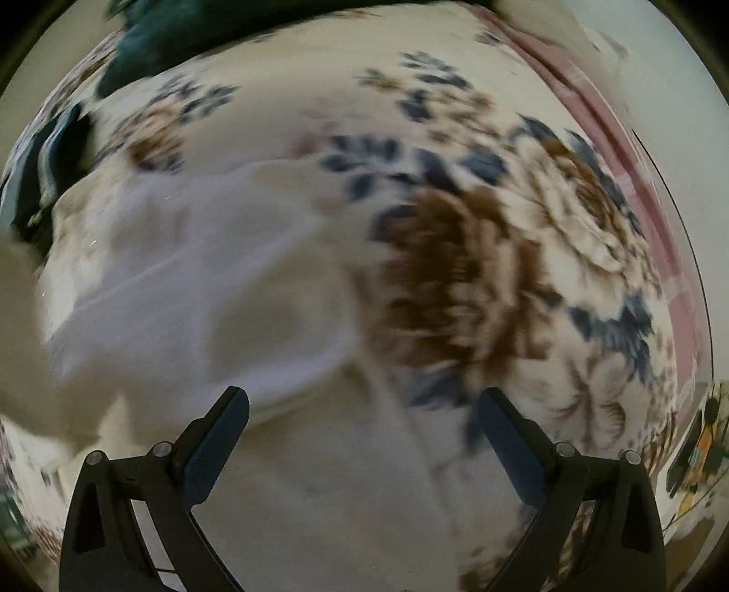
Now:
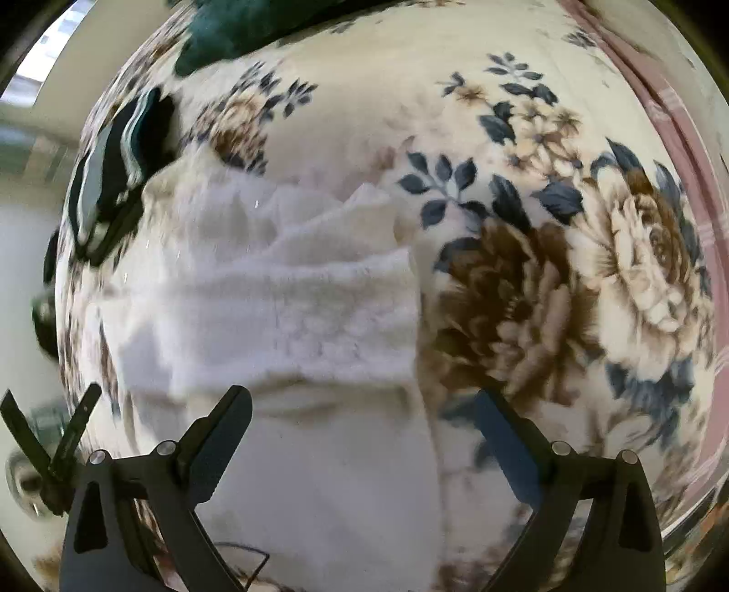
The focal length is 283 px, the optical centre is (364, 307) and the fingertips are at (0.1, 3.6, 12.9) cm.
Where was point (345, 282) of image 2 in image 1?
[273, 264]
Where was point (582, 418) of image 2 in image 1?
[560, 368]
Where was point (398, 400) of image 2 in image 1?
[363, 392]
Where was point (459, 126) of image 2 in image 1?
[378, 111]
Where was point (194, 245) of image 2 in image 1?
[105, 257]
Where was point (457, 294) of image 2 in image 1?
[399, 261]
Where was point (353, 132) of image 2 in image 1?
[272, 124]
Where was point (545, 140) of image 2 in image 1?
[461, 118]
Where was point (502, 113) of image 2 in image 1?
[418, 98]
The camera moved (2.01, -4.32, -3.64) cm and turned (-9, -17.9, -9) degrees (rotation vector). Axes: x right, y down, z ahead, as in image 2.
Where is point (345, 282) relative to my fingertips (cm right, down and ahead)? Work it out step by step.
Match in image 1: (273, 264)
Lens distortion: small
Corrected for the turn = (273, 264) rotated by (9, 17.9, 9) degrees = (374, 213)
Shift in y = 213 − 282 = -69 px
Pixels from centre = 213 − 307 = -94 px
Depth = (focal length × move down − pixels from centre × move ahead) ÷ shift = (283 × (-4.32) − (-94) × (-3.64)) ÷ (-69) = (-1222.56 − 342.16) ÷ (-69) = -1564.72 ÷ (-69) = 22.7 cm
Right of the camera = (x − centre x) × depth ÷ focal length = (345 − 364) × 22.7 ÷ 283 = -1.5 cm
Down from the camera = (y − centre y) × depth ÷ focal length = (282 − 307) × 22.7 ÷ 283 = -2.0 cm
Offset = (right, down, depth) − fingertips = (-1.5, -2.0, 22.7) − (0.1, 3.6, 12.9) = (-1.6, -5.6, 9.8) cm
Would the fingertips close on that exact spot? no
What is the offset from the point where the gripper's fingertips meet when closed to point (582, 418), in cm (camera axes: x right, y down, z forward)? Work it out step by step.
Match in image 1: (560, 368)
Lens distortion: too large to triangulate
Depth ≈ 18.3 cm
Right of the camera ≈ 19.6 cm
Down from the camera ≈ 10.0 cm
Offset = (right, down, depth) − fingertips = (19.6, 10.0, 18.3) − (0.1, 3.6, 12.9) = (19.5, 6.4, 5.4) cm
Would the fingertips close on that exact spot? no
